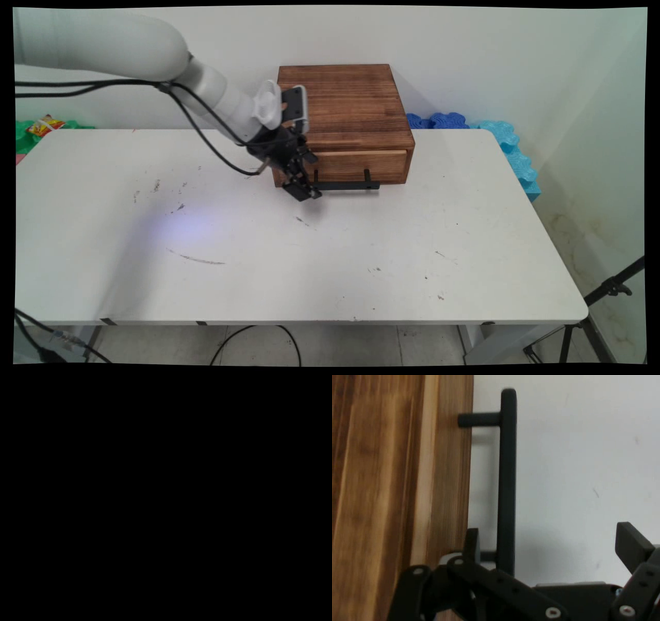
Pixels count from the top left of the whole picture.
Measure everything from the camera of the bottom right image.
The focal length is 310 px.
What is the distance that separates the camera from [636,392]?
334mm

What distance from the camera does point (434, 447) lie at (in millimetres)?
216

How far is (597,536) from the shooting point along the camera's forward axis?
30.7 cm

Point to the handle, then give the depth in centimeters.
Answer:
[508,477], 27.3 centimeters

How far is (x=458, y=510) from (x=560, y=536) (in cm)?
10.6

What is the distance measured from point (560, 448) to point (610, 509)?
3.21 inches

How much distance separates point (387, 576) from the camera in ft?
0.635

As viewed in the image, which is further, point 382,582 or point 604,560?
point 604,560

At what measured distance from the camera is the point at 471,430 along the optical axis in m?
0.355

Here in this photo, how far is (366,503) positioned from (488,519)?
0.146 metres

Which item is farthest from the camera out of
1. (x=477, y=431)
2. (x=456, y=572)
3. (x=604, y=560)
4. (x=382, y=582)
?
(x=477, y=431)

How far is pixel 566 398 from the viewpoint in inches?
13.67

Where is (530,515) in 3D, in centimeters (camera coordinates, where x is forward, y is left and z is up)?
(32.3, -3.5, -1.8)

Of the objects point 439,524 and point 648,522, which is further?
point 648,522

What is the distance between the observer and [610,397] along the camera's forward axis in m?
0.338

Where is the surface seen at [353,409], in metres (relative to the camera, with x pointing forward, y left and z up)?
(0.227, 0.103, 0.064)

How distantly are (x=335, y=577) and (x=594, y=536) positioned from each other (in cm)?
22.7

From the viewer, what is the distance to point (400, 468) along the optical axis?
0.210m
